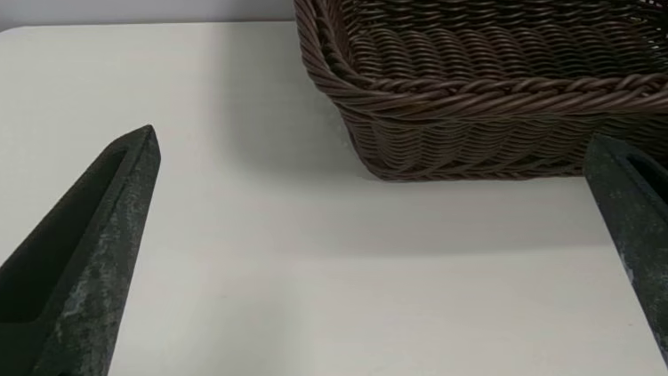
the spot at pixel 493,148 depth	29.7 cm.
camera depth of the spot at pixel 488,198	33.1 cm.
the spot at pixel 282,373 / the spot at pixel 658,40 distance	34.3 cm.
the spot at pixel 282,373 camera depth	26.5 cm.
